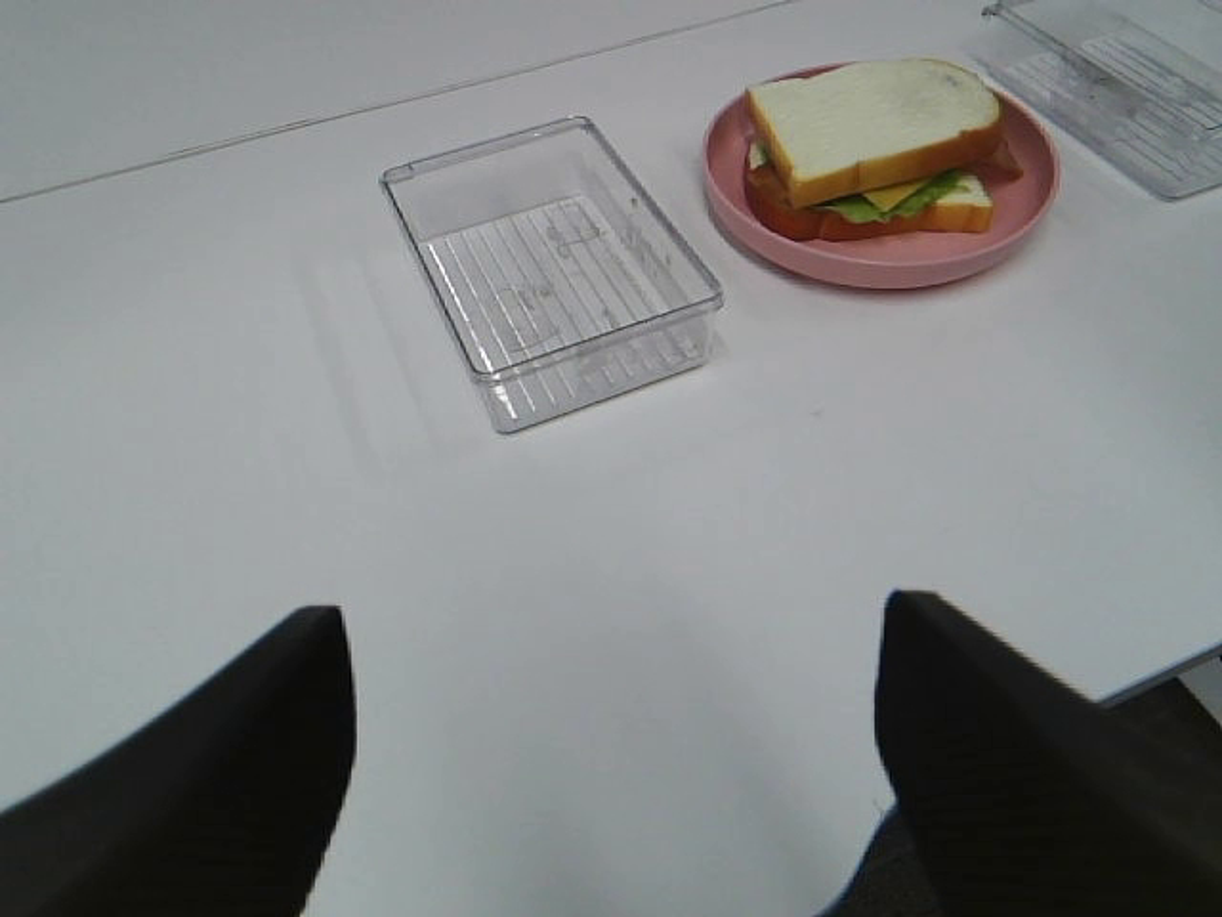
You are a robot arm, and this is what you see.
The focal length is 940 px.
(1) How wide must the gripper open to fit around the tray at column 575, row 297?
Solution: approximately 137 mm
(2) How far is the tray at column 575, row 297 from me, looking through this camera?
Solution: approximately 545 mm
